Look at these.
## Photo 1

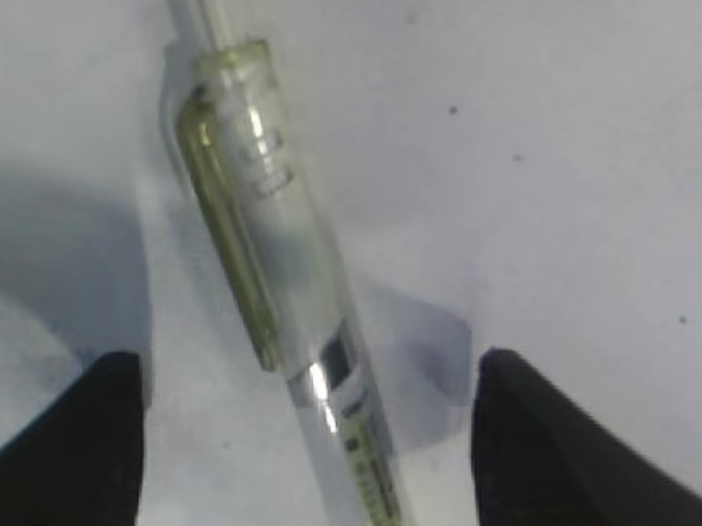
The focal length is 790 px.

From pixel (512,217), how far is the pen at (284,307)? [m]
0.035 m
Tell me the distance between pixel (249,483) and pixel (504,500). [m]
0.041 m
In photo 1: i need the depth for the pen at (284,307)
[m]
0.111 m
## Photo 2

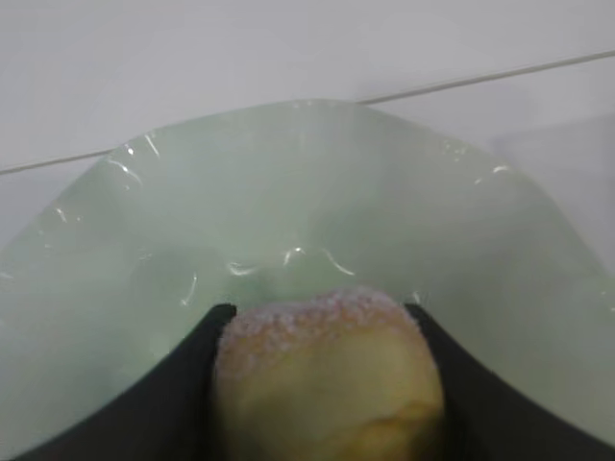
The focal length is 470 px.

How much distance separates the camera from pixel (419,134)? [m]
0.184 m
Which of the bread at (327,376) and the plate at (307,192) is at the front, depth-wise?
the bread
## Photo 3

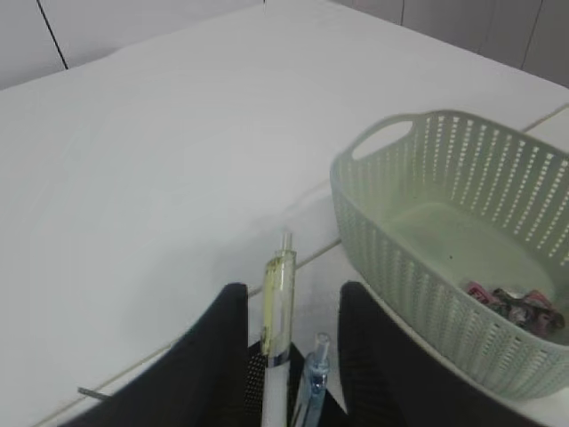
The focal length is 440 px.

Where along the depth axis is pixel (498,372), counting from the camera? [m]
0.259 m
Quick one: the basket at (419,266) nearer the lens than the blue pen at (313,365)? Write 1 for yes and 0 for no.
0
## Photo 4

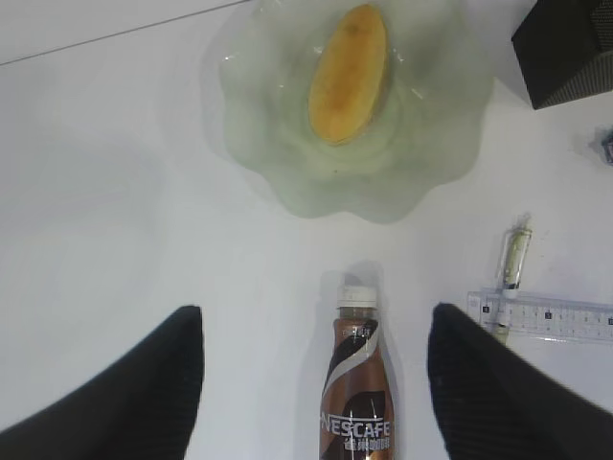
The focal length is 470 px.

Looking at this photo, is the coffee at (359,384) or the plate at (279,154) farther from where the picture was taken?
the plate
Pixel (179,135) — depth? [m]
0.443 m
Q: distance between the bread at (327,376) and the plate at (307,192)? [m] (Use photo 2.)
0.120 m
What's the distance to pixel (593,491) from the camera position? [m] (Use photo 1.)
0.084 m
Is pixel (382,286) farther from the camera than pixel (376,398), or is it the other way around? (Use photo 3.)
pixel (382,286)
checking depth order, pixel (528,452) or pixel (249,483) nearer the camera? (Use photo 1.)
pixel (528,452)
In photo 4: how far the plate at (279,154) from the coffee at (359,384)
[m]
0.198 m
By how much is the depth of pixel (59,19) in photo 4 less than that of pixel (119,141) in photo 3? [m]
0.085 m
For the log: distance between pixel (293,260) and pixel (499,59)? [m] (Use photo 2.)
0.168 m
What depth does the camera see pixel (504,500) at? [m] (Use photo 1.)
0.109 m
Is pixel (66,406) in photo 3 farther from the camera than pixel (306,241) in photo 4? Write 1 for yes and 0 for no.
0
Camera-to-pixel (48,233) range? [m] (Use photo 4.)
0.437 m
